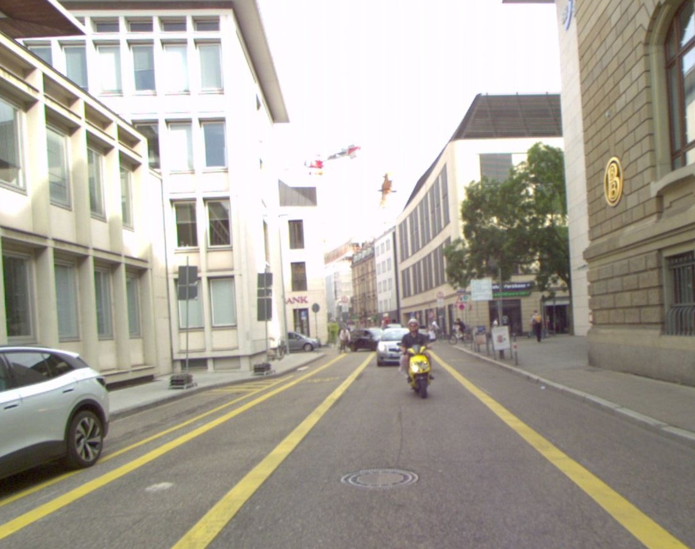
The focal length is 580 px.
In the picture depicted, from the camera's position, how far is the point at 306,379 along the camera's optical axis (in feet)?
67.8

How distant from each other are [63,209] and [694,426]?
16482mm

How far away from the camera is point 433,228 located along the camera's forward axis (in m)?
66.7

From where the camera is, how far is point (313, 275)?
5200cm

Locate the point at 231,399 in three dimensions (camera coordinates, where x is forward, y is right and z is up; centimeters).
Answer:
(1610, -308, -344)

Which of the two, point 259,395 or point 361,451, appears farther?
point 259,395

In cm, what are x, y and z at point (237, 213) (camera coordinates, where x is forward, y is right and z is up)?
(2457, -425, 235)

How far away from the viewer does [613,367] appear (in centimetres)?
1412

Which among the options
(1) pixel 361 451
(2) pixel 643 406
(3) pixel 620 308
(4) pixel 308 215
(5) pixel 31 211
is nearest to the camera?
(1) pixel 361 451

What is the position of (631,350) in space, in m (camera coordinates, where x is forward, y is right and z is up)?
(12.97, 6.68, -1.78)

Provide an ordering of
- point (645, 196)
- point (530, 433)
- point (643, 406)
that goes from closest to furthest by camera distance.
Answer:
1. point (530, 433)
2. point (643, 406)
3. point (645, 196)

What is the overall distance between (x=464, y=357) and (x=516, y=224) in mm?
18701

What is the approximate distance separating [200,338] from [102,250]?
6445 millimetres

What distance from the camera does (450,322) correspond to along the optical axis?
57656mm

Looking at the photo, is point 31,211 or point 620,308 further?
point 31,211

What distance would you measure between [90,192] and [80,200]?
3.51ft

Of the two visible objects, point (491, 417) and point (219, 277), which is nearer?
point (491, 417)

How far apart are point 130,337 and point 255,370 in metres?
6.29

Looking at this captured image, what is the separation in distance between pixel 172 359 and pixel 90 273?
7278mm

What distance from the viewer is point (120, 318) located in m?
19.5

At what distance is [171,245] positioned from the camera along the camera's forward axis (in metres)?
24.5

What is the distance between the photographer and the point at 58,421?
7.19 m

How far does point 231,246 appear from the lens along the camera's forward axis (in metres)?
24.6
